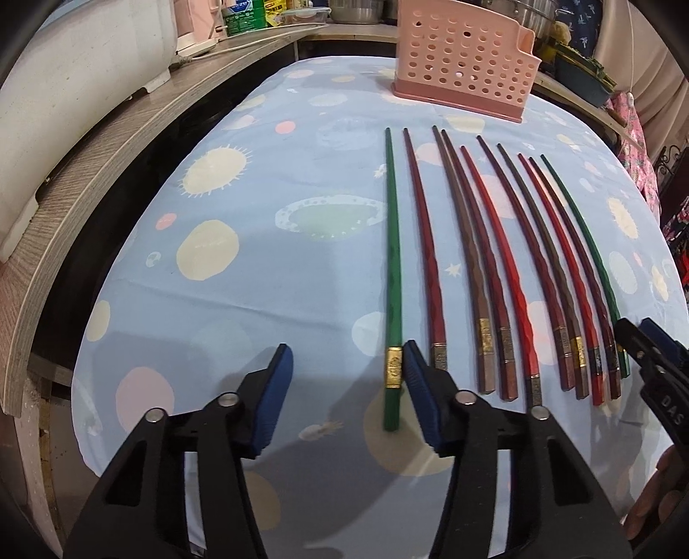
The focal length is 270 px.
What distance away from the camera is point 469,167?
0.19 meters

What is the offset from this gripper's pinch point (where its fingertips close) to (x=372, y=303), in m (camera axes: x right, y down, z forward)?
(0.015, -0.022, 0.008)

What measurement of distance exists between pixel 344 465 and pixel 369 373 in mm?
47

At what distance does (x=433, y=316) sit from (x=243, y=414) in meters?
0.10

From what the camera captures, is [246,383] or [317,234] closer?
[246,383]

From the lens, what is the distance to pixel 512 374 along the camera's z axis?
0.11m

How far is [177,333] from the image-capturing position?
0.13 m

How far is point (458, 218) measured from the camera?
166 mm

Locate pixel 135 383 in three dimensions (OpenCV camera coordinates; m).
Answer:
(-0.127, 0.063, 0.113)

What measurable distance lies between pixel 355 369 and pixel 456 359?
2.04 inches

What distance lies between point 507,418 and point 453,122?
11.07 inches

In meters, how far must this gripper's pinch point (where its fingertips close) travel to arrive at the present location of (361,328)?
0.01

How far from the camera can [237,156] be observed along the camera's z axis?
0.678 ft

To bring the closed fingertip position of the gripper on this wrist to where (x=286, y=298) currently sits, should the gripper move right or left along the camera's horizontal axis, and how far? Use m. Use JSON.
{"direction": "left", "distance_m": 0.032}

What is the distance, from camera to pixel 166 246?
16.0cm

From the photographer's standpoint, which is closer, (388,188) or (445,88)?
(388,188)

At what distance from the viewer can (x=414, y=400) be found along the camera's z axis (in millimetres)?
98

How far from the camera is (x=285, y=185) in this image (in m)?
0.18

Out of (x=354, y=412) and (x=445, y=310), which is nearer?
(x=354, y=412)

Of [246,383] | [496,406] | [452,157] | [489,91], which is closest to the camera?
[246,383]

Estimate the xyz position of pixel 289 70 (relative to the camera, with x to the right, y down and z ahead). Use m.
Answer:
(-0.096, -0.356, 0.340)

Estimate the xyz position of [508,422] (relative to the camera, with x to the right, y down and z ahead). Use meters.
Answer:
(0.053, 0.046, 0.064)

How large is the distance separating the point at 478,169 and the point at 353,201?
11.9cm

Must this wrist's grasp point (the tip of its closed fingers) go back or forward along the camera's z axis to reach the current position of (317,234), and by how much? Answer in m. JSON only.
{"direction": "forward", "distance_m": 0.030}

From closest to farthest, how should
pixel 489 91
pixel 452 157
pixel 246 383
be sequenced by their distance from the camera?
pixel 246 383
pixel 452 157
pixel 489 91

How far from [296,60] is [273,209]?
0.58 m

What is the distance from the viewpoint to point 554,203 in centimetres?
18.0
